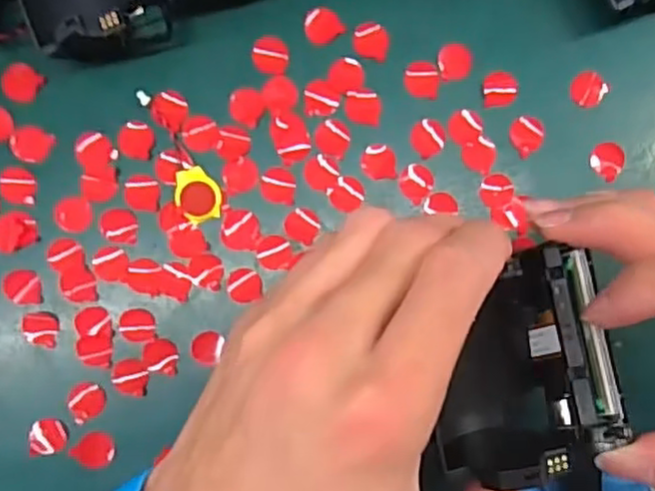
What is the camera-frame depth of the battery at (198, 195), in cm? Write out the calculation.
Opposite edges: (198, 165), (198, 225)
True size across the view ≈ 2.7 cm
Size in the image = 225 - 165 = 60 px
Focal length ≈ 690 px
Depth = focal length · true size / size in the image = 690 · 2.7 / 60 = 31.1 cm
